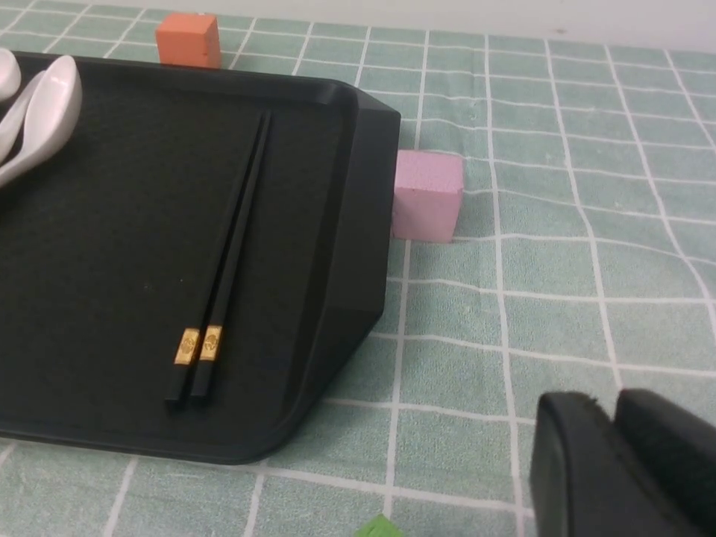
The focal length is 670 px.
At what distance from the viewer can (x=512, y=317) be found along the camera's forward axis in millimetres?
352

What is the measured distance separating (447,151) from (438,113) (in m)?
0.051

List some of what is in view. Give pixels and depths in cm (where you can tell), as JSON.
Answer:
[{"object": "tray", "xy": [84, 297], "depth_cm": 33.0}, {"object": "chopsticks", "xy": [233, 247], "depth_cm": 36.3}, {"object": "green scrap", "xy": [378, 528]}]

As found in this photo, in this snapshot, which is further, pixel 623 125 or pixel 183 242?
pixel 623 125

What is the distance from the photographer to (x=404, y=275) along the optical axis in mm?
370

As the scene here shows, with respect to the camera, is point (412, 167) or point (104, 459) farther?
point (412, 167)

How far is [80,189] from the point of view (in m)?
0.394

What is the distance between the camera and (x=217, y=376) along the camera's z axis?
0.301m

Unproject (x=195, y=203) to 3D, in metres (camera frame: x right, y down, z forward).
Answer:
(-0.095, -0.038, 0.393)

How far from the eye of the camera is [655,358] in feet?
1.107

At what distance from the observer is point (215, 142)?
0.442 m

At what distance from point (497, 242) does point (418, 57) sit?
9.70 inches

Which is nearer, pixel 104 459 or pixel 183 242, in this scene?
pixel 104 459

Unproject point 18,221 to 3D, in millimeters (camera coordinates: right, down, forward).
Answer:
(-190, -27, 368)

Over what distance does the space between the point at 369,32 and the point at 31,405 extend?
1.487 ft

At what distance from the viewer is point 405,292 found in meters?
0.359

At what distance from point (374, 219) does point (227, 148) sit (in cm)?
14.0

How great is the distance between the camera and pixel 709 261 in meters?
0.402
